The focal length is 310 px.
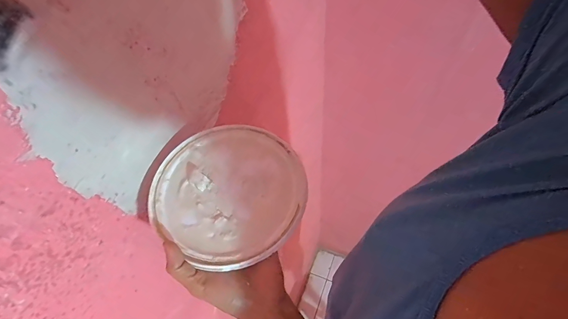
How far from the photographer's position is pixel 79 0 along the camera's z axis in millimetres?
261

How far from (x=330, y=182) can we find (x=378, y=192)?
0.28 metres

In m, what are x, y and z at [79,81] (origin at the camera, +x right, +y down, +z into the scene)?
(-0.184, -0.070, 0.282)

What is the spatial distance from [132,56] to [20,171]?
0.15 metres

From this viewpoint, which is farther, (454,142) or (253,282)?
(454,142)

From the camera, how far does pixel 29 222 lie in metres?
0.28

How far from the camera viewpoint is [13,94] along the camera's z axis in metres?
0.24

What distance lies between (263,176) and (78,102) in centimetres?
20.0

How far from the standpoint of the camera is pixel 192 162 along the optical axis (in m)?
0.39

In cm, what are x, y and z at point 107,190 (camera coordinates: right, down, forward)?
(-19.5, 3.4, 34.5)

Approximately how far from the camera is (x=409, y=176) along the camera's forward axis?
1629mm

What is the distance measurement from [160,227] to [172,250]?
0.04m

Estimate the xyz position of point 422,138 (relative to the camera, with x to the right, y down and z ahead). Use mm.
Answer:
(613, -94, 1386)

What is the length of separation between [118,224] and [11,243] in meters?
0.12

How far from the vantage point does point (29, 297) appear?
296mm

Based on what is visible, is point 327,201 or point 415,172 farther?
point 327,201

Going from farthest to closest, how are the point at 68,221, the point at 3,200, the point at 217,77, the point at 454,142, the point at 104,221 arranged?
1. the point at 454,142
2. the point at 217,77
3. the point at 104,221
4. the point at 68,221
5. the point at 3,200

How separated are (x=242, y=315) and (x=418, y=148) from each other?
52.77 inches

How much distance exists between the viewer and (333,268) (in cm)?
232.9

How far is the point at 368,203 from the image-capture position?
1.88m

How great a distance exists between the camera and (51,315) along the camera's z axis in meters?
0.33

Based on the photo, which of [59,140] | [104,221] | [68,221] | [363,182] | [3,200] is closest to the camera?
[3,200]

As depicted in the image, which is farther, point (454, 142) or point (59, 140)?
point (454, 142)
